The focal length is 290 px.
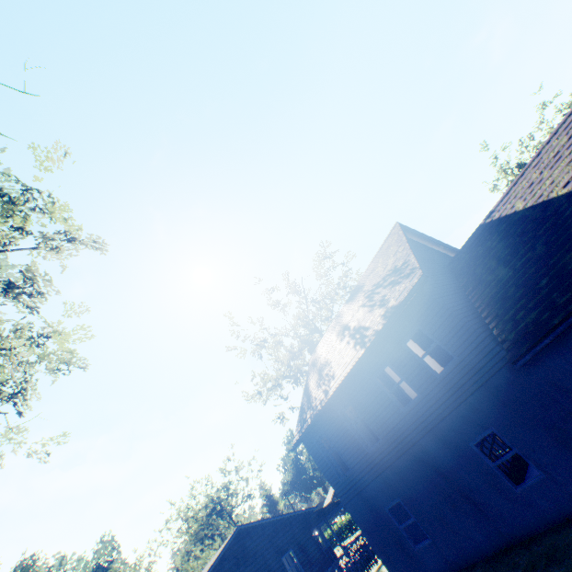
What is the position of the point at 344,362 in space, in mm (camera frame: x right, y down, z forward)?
(2704, 3545, 13414)

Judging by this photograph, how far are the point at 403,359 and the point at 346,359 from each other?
3074 mm

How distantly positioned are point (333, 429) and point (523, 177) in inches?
525

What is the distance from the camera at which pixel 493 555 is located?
29.7 feet

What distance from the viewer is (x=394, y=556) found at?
38.3 ft

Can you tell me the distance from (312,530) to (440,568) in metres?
16.3

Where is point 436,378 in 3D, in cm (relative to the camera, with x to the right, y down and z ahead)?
(519, 320, 1003)

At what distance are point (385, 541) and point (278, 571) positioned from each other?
12950 millimetres

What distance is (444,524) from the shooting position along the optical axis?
10139mm

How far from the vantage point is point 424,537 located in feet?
44.0

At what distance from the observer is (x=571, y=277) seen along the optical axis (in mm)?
7709

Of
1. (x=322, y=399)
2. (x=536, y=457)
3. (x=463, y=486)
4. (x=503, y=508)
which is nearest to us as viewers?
(x=536, y=457)

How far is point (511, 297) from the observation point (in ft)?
30.7

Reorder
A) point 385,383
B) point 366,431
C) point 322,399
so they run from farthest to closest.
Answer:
point 322,399 > point 366,431 > point 385,383

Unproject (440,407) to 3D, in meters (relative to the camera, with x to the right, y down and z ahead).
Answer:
(5.33, 4.19, 9.99)

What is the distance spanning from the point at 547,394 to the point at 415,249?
26.9 feet

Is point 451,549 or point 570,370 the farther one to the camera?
point 451,549

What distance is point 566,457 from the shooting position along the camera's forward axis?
772 cm

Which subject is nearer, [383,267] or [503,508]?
[503,508]

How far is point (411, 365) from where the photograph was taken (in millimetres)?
10640

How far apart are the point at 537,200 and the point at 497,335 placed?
5.19 meters

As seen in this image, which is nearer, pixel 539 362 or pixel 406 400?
pixel 539 362

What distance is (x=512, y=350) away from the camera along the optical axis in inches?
330
